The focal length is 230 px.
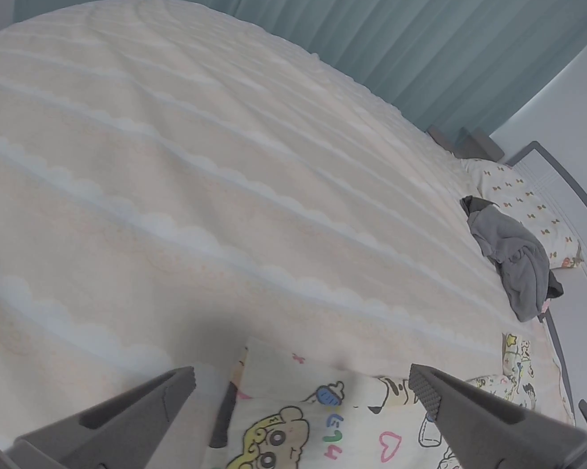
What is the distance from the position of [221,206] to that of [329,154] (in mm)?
188

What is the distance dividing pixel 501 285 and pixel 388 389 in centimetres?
51.7

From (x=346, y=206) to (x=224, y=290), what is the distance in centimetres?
15.9

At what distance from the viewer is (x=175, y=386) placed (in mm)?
71

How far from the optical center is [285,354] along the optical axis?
0.117 metres

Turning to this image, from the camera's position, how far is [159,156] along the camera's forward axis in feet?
0.539

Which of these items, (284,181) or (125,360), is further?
(284,181)

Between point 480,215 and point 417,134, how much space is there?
0.499 m

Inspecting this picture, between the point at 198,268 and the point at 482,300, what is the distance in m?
0.409

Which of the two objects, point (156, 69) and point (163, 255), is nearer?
point (163, 255)

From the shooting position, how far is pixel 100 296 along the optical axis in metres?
0.096

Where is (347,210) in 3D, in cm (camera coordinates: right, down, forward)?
(5.6, -2.6, 24.0)

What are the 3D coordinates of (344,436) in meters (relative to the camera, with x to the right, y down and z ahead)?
(0.029, 0.116, 0.101)

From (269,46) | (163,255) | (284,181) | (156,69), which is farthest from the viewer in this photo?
(269,46)

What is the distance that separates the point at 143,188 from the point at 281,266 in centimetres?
11.1

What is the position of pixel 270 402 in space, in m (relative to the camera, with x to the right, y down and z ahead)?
(-0.012, 0.085, 0.099)

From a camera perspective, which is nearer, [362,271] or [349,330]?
[349,330]

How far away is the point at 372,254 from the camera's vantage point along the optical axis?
215 millimetres

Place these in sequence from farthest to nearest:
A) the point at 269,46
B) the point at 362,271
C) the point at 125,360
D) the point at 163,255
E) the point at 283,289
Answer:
the point at 269,46
the point at 362,271
the point at 283,289
the point at 163,255
the point at 125,360

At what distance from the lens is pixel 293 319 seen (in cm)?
13.8

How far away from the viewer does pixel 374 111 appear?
2.112ft

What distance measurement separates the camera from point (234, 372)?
0.105 metres

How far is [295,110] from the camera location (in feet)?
1.116
